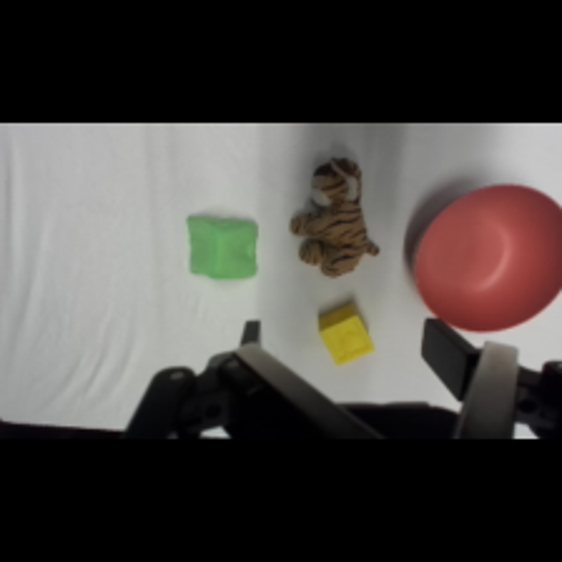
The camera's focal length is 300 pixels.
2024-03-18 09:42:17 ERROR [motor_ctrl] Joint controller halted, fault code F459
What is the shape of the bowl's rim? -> Roughly circular
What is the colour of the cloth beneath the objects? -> White
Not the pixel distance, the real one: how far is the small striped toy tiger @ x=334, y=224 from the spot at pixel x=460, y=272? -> 19.3 centimeters
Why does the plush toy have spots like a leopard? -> The plush toy does not have spots; it has dark stripes like a tiger.
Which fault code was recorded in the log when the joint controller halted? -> The recorded fault code was F459.
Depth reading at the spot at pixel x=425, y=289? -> 38.7 centimeters
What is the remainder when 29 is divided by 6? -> Five
